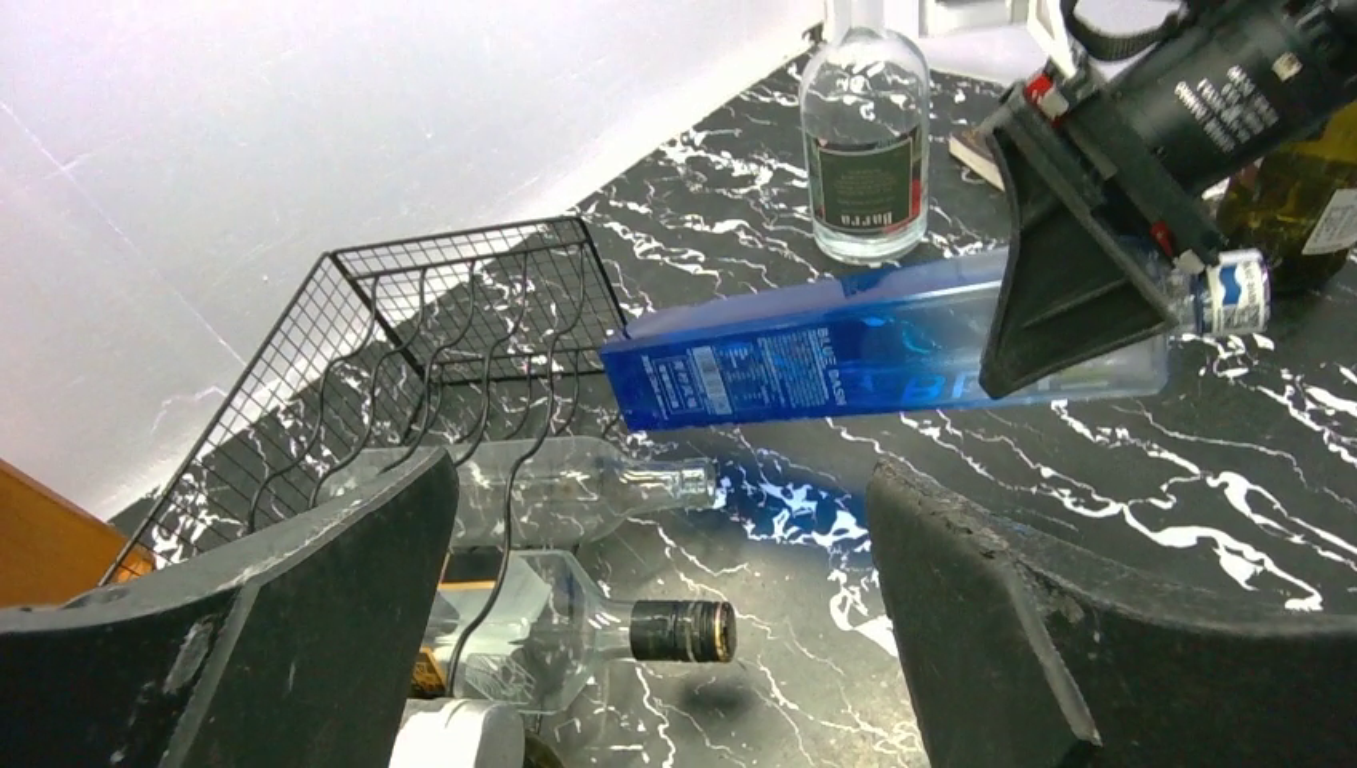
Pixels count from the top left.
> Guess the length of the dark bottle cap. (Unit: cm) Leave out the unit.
5.1
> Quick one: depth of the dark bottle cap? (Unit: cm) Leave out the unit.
32.9
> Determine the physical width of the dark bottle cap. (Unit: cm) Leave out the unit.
2.8
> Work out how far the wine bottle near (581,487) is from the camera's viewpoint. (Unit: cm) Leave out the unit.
41.4
